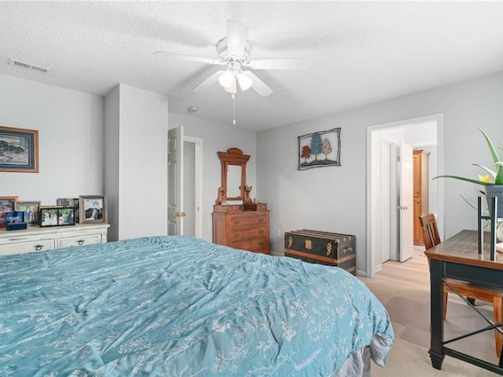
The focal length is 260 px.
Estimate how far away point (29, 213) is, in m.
2.887
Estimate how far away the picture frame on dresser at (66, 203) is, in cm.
312.5
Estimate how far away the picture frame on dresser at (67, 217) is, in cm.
292.4
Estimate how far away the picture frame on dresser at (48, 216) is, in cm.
279.7
